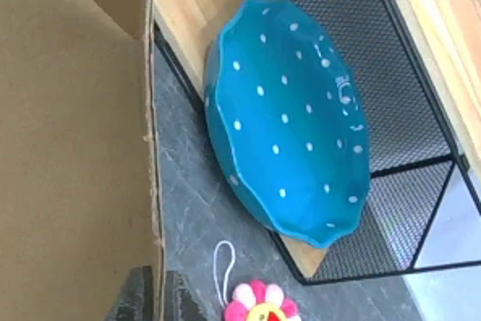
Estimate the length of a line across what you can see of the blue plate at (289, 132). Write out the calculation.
True size ~ 19.1 cm
Edges: (246, 2), (327, 245)
Size in pixels = sqrt((327 - 246)**2 + (245 - 2)**2) = 256 px
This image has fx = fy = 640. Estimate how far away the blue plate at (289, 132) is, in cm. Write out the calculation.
Distance = focal length * true size / size in pixels = 640 * 19.1 / 256 = 47.8 cm
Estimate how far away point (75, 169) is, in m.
0.176
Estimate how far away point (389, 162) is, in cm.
59.0
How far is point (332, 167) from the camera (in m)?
0.530
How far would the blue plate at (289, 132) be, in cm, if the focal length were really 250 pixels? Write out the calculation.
Distance = focal length * true size / size in pixels = 250 * 19.1 / 256 = 18.7 cm
